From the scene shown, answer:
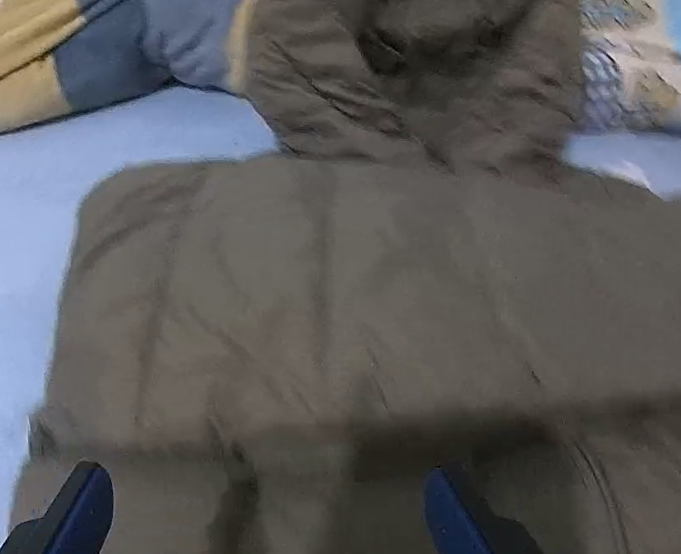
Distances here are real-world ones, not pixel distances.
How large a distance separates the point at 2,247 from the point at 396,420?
310mm

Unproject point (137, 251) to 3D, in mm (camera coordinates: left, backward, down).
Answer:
(94, -229, -13)

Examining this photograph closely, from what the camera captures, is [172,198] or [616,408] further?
[172,198]

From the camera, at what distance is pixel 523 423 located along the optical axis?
7.83 inches

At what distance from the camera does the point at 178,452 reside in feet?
0.610

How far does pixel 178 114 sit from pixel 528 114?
32.3cm

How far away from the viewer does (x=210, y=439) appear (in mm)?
185

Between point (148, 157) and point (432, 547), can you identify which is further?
point (148, 157)

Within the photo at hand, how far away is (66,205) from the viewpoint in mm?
361

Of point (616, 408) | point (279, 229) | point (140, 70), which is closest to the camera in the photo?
point (616, 408)

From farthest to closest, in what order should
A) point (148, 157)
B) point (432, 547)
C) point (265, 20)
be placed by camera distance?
point (148, 157)
point (265, 20)
point (432, 547)

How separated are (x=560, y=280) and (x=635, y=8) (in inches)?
21.71

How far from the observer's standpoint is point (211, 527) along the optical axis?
169 mm

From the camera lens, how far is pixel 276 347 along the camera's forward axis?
7.79 inches

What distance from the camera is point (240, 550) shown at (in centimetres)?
16.4

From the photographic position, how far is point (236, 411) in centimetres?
18.5

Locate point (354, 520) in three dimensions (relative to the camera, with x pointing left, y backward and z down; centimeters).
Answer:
(-0.7, -17.6, 8.9)

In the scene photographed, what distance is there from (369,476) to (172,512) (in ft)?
0.252

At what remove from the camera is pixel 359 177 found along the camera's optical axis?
0.273 meters

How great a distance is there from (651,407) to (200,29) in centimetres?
47.6

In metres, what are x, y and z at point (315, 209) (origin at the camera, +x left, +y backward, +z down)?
(0.012, -0.249, -0.033)

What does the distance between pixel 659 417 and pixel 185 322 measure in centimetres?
23.9
